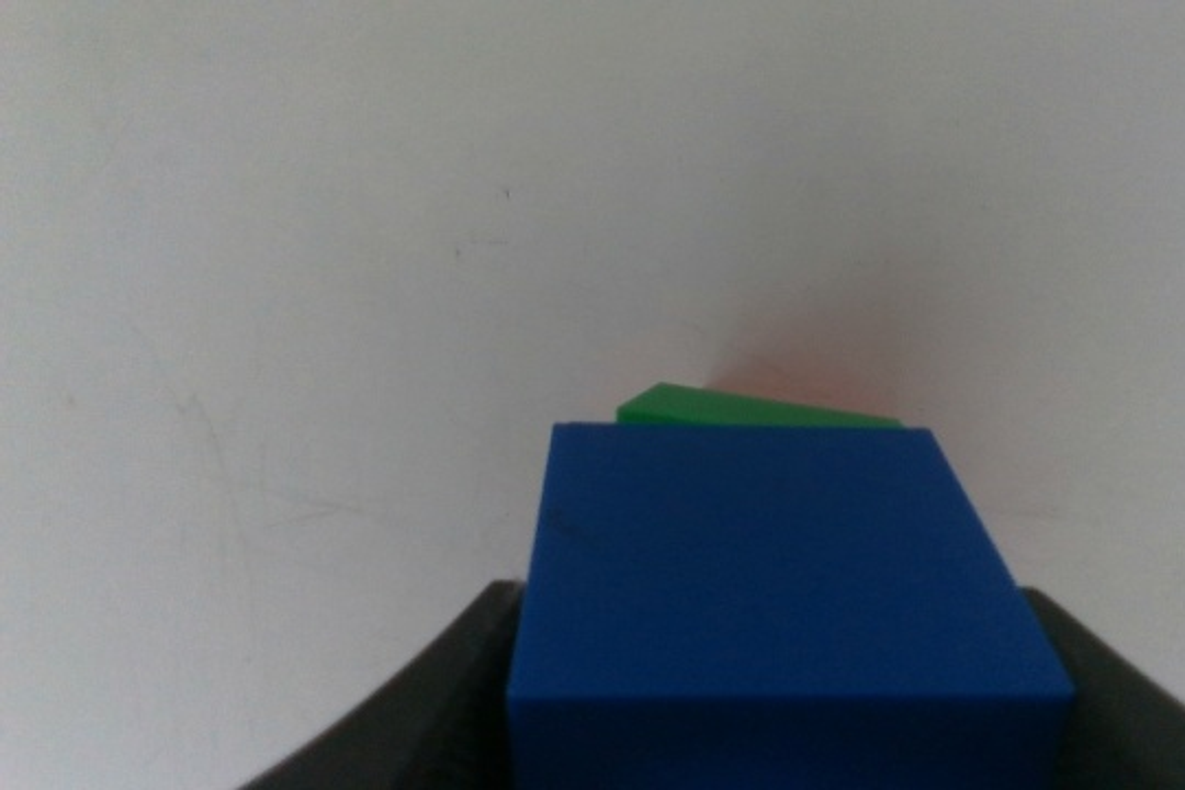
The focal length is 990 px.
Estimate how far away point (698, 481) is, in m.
0.14
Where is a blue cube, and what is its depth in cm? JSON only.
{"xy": [782, 637], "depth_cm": 10.8}
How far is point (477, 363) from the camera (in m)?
0.26
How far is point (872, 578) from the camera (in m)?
0.12
